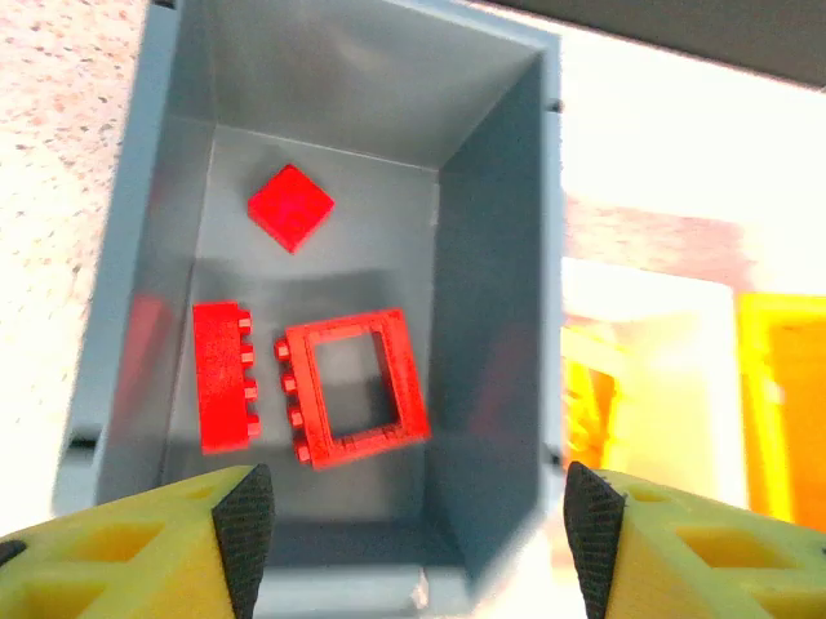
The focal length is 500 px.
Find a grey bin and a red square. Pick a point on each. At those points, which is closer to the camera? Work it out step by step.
Grey bin: pixel (492, 323), depth ≈ 21.7 cm
Red square: pixel (291, 205), depth ≈ 25.8 cm
Depths: 21.7 < 25.8
Closer: grey bin
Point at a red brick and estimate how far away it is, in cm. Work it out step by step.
Location: (222, 374)
Edge pixels: (222, 302), (231, 449)
Size in the image = √((231 - 222)² + (449 - 302)²) = 147 px
Physical size ≈ 6.4 cm
Distance = focal length · physical size / size in the image = 500 · 6.4 / 147 = 21.8 cm
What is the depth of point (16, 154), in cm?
23.9
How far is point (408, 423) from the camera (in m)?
0.242
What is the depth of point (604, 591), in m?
0.075
